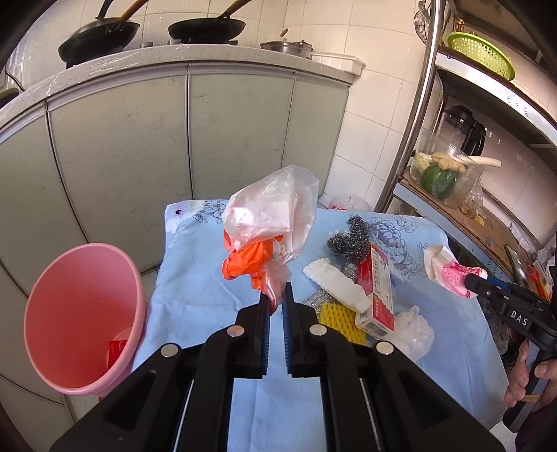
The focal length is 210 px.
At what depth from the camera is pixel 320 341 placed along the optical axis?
72 millimetres

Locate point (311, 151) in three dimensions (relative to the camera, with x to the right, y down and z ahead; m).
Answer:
(0.158, -0.399, 0.943)

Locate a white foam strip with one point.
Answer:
[334, 283]

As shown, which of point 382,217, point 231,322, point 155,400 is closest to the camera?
point 155,400

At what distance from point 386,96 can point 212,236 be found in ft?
3.108

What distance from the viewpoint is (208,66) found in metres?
0.432

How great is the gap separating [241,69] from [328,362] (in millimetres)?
705

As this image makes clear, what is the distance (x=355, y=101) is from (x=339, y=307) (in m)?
1.009

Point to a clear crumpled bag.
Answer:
[412,329]

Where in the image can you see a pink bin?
(81, 323)

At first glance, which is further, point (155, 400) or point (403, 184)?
point (403, 184)

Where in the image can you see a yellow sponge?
(336, 314)

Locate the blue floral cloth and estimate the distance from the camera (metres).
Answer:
(195, 278), 0.244 metres

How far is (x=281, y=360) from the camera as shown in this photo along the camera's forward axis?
19.0cm

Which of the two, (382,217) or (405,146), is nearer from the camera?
(382,217)

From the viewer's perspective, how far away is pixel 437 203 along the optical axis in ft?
1.424

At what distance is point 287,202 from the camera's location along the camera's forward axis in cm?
9.6

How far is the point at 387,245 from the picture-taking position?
1.120 ft

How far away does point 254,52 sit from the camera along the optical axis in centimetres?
46.4

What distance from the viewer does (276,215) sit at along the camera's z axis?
9.5 cm

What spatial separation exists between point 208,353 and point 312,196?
0.283 feet

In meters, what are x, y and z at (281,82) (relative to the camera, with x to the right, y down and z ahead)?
(0.013, -0.535, 0.610)
